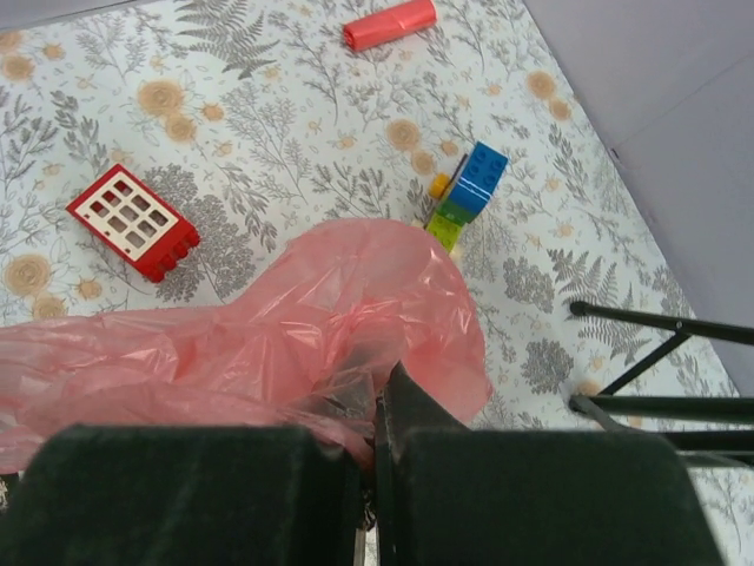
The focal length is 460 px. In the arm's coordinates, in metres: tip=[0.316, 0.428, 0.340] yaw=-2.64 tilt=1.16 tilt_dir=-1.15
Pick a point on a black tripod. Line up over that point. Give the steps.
Black tripod: pixel (713, 448)
Spot straight below the gripper: (319, 395)
Offset right in the image: about 0.222 m
Offset up in the image: about -0.040 m
Image right, in the arm's axes = (cos(yaw), sin(yaw)) = (cos(-2.64), sin(-2.64)) = (-0.877, -0.481)
Image up, in the arm's axes = (-sin(yaw), cos(yaw)) = (0.481, -0.877)
Move = offset right * image right + offset up * image up = 0.222 * (-0.877, -0.481) + (-0.040) * (0.481, -0.877) = (-0.214, -0.072) m
New position = tip + move = (0.316, 0.428) + (-0.214, -0.072) = (0.102, 0.356) m
Distance to move = sqrt((-0.214)^2 + (-0.072)^2) = 0.226 m
Already lined up (within 0.02 m)? 0.226 >= 0.02, so no
